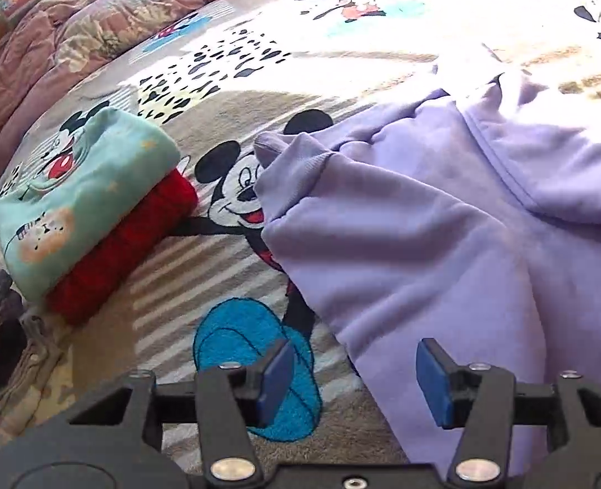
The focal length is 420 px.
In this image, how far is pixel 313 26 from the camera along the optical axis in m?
0.664

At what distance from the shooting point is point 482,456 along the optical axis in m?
0.058

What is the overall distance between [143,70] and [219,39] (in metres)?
0.195

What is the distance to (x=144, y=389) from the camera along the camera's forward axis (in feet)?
0.279

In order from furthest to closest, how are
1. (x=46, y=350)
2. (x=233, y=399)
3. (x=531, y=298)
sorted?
(x=46, y=350) → (x=531, y=298) → (x=233, y=399)

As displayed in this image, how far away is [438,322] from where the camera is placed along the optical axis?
0.775 ft

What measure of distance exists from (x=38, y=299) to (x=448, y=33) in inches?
23.64

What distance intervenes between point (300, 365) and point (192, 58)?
714 millimetres

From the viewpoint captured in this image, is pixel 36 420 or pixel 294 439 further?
pixel 36 420

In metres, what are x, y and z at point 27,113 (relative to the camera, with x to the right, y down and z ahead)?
(-0.871, -0.405, 1.042)

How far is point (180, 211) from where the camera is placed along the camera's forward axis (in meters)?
0.408

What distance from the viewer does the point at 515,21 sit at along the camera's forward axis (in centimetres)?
48.8

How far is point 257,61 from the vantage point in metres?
0.630

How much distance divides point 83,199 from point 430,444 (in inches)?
13.47

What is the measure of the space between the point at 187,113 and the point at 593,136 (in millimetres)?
530

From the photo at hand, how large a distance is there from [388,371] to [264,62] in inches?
21.50

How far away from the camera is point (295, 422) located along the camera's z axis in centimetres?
24.3

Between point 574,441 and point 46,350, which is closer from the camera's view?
point 574,441

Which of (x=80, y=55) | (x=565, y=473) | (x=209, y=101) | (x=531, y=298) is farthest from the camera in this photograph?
(x=80, y=55)

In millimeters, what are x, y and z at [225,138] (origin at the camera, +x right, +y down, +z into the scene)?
(-94, -130, 493)

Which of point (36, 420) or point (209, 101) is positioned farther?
point (209, 101)

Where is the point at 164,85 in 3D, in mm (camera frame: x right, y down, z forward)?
(-266, -299, 720)

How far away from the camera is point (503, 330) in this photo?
0.688 ft
